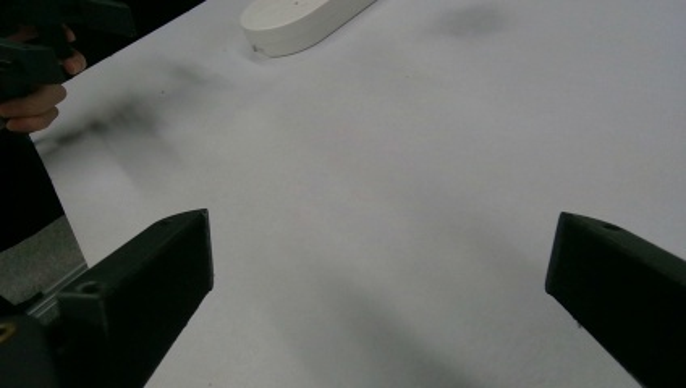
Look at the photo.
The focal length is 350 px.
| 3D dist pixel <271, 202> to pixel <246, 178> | 3.5 centimeters |
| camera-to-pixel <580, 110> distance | 20.8 centimeters |
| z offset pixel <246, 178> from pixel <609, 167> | 7.1 centimeters |
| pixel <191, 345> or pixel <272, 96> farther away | pixel <272, 96> |
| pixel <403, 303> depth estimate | 16.7 centimeters |
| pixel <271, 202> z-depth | 23.0 centimeters |
